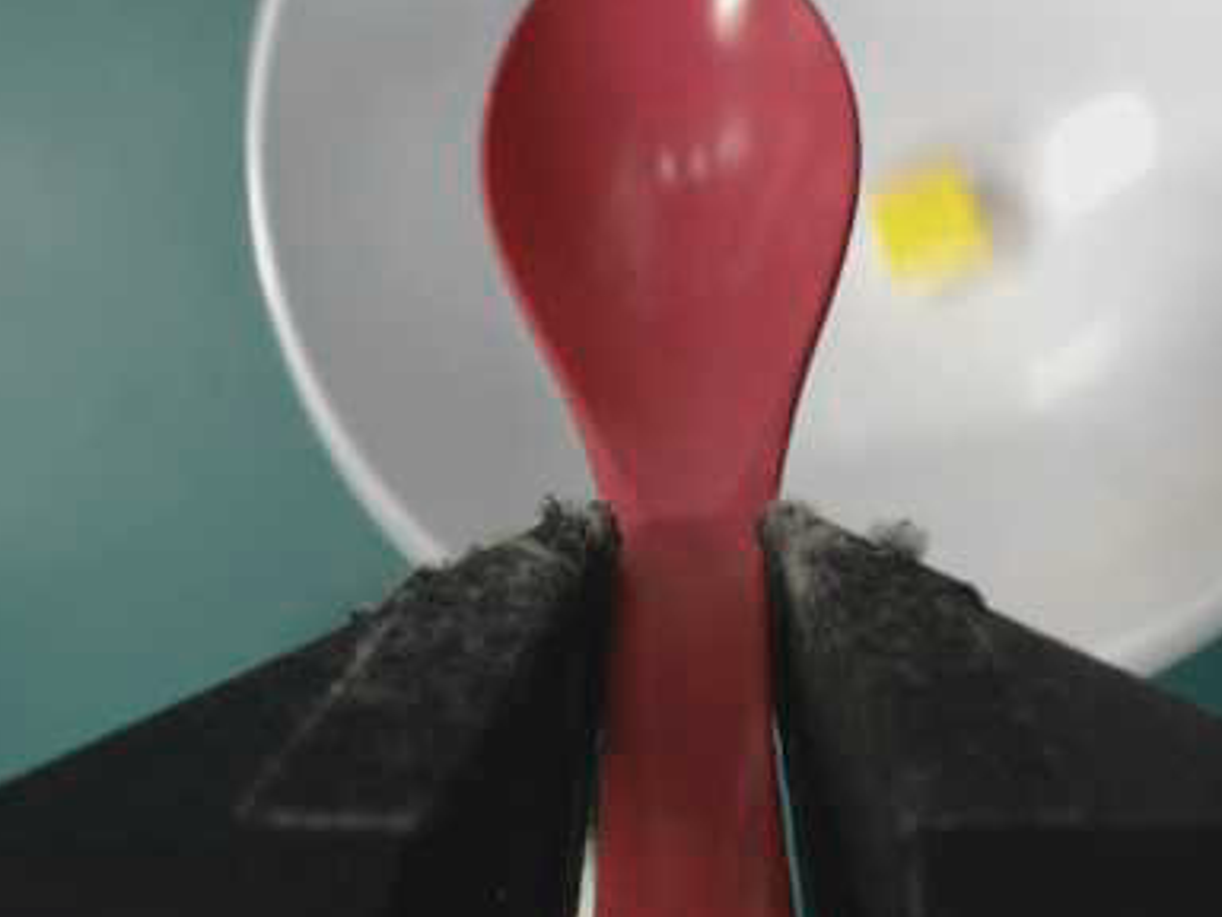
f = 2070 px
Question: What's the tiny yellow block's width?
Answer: Approximately 15mm.

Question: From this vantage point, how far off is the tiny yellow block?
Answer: Approximately 287mm.

